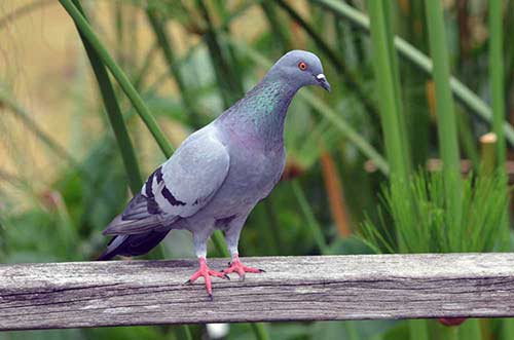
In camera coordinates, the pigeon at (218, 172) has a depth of 1.39 m.
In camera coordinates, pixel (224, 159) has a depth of 1.39 m.
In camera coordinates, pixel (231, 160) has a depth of 1.40 m.
